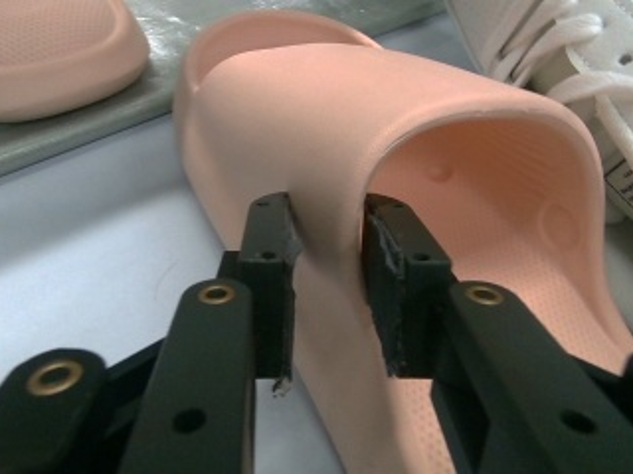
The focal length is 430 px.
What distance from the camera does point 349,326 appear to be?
0.309ft

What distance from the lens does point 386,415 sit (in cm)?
9.2

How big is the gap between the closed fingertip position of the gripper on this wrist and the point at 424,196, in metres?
0.06

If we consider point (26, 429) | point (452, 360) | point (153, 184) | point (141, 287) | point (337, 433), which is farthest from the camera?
point (153, 184)

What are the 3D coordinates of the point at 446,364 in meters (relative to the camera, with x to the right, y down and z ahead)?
(0.022, 0.021, 0.073)

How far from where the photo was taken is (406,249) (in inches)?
3.01

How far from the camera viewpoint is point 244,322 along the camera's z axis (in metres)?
0.06

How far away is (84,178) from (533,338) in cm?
16.4

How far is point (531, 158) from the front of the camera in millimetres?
125

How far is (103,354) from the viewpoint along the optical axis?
0.13 meters

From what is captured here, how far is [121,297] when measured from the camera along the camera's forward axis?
14.2 cm

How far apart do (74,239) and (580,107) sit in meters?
0.17

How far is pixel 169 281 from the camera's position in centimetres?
14.7

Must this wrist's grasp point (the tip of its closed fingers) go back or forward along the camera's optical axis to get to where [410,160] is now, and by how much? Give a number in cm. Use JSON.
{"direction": "forward", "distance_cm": 4.5}

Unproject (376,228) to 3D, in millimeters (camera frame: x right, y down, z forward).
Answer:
(12, -2, 87)

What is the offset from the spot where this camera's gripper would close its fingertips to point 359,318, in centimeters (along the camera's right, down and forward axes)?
(0.4, 1.5, -2.1)

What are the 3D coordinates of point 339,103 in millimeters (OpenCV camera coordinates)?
(5, -28, 89)

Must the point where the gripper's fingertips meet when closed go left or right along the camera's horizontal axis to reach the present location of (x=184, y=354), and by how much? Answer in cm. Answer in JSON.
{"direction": "left", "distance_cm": 2.3}

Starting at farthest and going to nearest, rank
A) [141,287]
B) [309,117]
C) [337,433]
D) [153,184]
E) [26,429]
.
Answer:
[153,184], [141,287], [337,433], [309,117], [26,429]

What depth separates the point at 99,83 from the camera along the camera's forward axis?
168 millimetres

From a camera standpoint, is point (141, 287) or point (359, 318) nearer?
point (359, 318)

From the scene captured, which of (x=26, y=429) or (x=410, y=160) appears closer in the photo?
(x=26, y=429)

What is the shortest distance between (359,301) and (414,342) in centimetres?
1.7

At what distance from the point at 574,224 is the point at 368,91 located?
79 millimetres

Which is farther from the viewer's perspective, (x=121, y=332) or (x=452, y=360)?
(x=121, y=332)

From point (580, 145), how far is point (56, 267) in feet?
0.53

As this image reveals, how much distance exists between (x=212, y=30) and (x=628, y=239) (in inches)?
7.62
